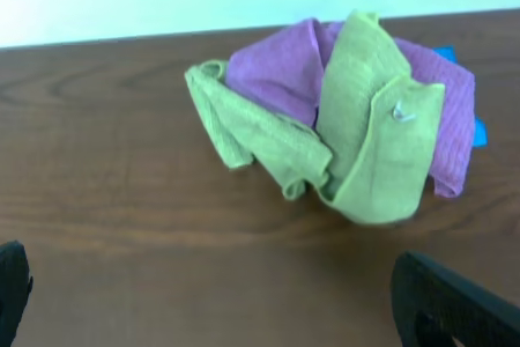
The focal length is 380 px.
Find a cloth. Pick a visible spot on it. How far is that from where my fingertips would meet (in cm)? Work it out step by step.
Where the fingertips would meet: pixel (206, 278), depth ≈ 9.5 cm
Cloth: pixel (380, 108), depth ≈ 35.3 cm
Ahead = object depth − fingertip depth = 35.3 − 9.5 = 25.8 cm
Right of the fingertips ≈ 16.5 cm
Down from the fingertips ≈ -6.5 cm
Straight-line distance = √(ahead² + right² + down²) = √(25.8² + 16.5² + (-6.5)²) = 31.3 cm
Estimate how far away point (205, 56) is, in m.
0.547
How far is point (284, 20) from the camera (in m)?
0.585
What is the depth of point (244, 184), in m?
0.413
